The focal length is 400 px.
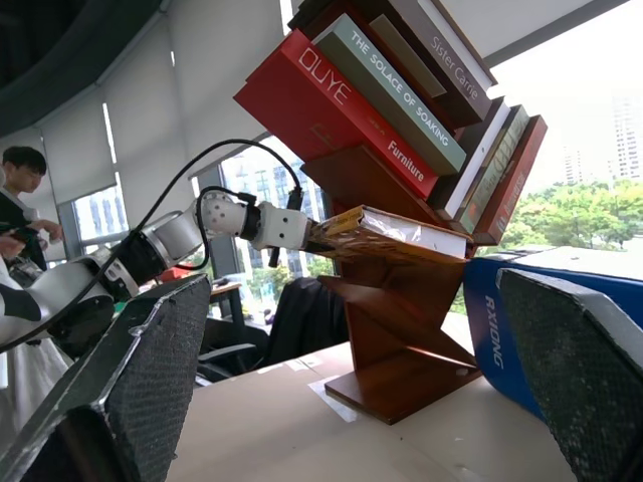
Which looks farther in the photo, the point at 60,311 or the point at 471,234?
the point at 471,234

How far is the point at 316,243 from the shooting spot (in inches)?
19.13

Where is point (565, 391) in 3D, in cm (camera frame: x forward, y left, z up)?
(7.4, -4.7, -2.9)

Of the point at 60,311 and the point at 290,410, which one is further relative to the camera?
the point at 290,410

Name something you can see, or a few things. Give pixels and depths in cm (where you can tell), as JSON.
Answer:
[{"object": "person", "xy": [20, 196]}, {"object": "wooden bookshelf", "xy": [398, 331]}, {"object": "red book", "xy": [332, 104], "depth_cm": 40.1}]

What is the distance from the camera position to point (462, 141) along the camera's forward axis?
48.6 cm

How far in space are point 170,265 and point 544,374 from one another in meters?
0.422

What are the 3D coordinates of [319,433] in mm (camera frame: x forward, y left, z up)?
(465, -5, -228)

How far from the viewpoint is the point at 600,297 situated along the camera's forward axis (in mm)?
73

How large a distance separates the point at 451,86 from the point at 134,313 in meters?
0.441

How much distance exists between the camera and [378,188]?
47.3 cm

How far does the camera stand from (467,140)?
0.483 m

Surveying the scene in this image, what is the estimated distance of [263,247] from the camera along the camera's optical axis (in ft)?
1.580

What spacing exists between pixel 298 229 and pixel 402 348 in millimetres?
288

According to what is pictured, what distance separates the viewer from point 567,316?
74 mm

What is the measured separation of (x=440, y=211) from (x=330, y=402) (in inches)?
11.59

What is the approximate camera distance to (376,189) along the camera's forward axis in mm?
476
